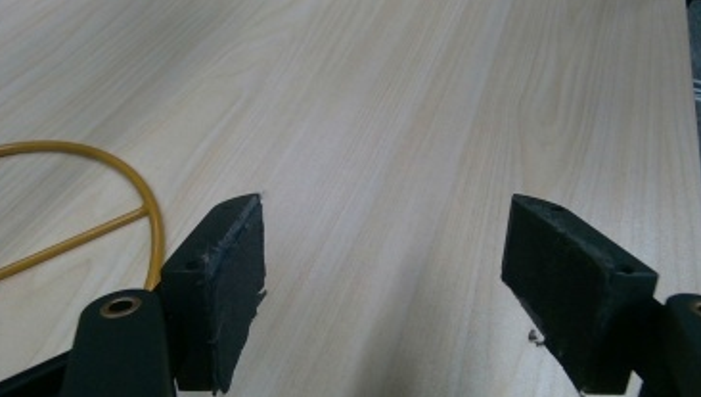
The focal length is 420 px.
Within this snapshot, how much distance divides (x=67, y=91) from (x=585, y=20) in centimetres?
32.1

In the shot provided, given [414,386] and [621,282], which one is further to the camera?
[414,386]

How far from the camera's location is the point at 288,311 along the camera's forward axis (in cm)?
16.1

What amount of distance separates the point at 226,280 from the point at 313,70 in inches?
7.44

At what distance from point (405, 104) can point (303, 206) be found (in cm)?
8.3

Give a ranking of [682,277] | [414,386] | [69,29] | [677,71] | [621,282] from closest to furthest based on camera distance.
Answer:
[621,282] → [414,386] → [682,277] → [677,71] → [69,29]

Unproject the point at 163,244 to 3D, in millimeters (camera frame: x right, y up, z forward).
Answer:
(-80, -20, 177)

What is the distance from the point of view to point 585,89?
9.03 inches

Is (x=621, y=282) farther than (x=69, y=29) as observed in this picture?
No

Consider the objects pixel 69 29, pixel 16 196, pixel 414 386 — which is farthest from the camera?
pixel 69 29

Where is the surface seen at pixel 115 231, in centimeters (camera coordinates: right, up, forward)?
(-10.4, -1.4, 18.3)

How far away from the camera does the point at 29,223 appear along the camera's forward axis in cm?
18.7

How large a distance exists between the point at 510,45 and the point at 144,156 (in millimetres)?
219

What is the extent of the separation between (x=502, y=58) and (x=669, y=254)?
136mm

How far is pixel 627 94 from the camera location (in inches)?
8.90

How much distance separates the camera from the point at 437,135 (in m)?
0.211

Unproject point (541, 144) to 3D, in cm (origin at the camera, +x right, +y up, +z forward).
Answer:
(9.5, 2.7, 20.6)

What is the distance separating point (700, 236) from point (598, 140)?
0.060 metres

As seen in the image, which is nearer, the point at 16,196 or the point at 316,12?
the point at 16,196

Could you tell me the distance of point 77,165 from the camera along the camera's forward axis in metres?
0.206

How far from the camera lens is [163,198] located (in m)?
0.193

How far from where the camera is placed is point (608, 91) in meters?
0.228

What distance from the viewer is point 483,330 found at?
155 millimetres
